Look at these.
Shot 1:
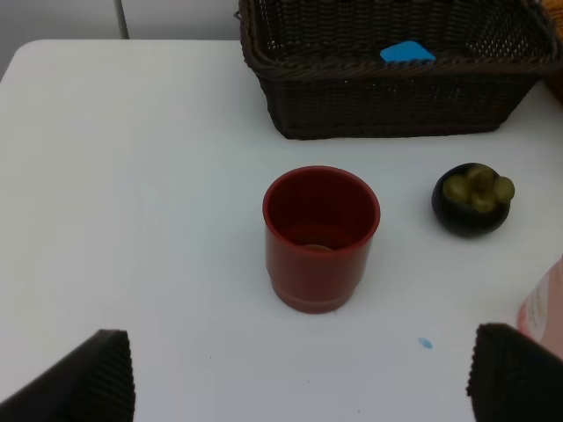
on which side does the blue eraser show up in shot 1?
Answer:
right
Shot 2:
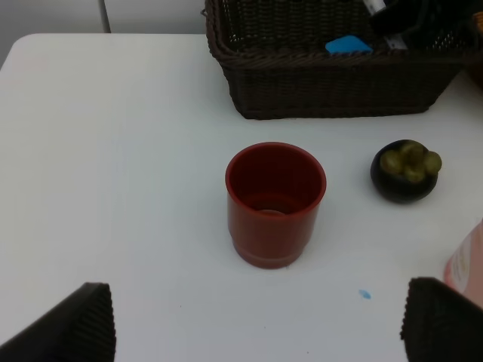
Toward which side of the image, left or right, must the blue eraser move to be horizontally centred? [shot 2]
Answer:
left
